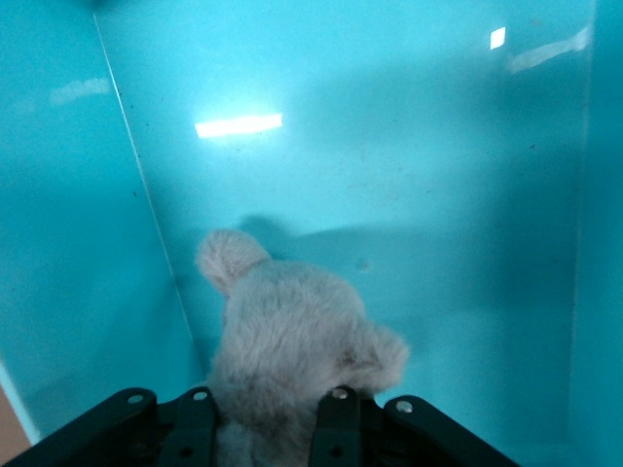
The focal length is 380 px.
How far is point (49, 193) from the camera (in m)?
0.141
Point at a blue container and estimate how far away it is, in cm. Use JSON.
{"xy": [422, 148], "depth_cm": 18.3}
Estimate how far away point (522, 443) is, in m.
0.235
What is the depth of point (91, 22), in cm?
17.1
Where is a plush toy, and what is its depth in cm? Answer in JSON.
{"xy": [299, 340], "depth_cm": 12.2}
